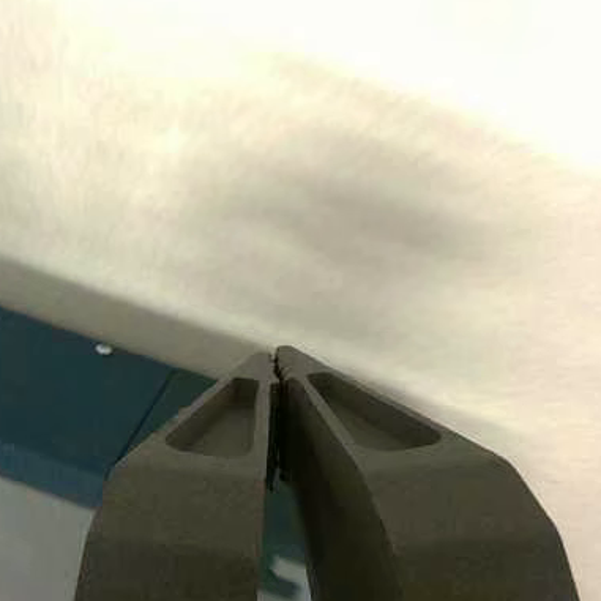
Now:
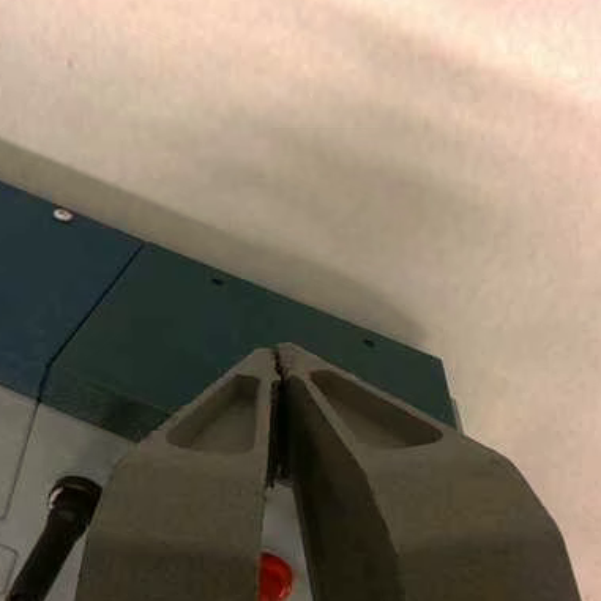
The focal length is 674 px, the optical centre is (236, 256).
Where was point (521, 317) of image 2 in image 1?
out of view
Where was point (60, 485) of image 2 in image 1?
out of view
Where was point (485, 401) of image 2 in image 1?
out of view
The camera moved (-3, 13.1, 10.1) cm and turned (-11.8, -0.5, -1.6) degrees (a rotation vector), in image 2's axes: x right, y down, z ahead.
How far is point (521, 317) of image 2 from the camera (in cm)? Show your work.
Match in image 1: out of view, so can't triangulate
Depth by eye ≈ 21.1 cm
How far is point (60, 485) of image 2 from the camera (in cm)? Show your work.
Match in image 1: out of view, so can't triangulate
Depth by eye ≈ 15.0 cm
